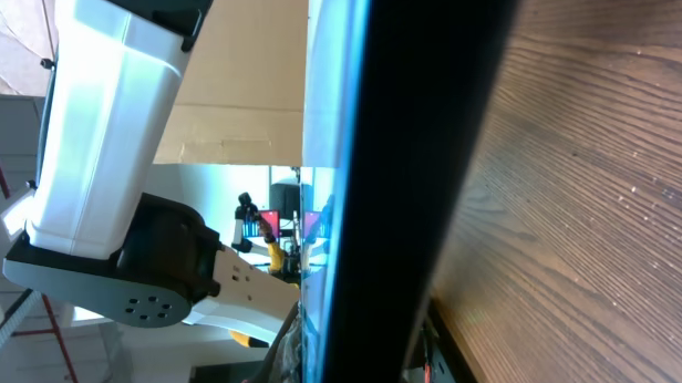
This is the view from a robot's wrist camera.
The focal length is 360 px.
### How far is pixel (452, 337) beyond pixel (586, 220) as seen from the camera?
204 millimetres

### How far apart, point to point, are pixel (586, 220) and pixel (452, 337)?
267 millimetres

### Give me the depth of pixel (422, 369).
483 millimetres

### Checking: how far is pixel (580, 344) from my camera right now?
273 millimetres

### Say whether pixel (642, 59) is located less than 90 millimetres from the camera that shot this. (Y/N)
N

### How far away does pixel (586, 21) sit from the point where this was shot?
264 millimetres

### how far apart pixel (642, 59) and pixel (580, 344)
206 millimetres

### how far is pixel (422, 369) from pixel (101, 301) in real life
394 millimetres

